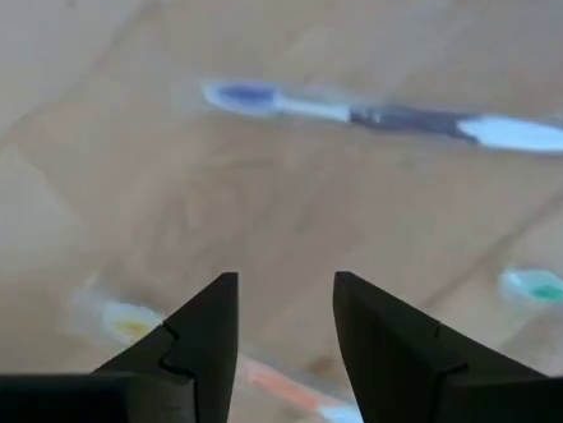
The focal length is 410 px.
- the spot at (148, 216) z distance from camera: 187 millimetres
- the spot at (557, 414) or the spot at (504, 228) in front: the spot at (557, 414)
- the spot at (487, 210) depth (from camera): 211 millimetres
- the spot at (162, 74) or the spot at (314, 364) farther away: the spot at (314, 364)
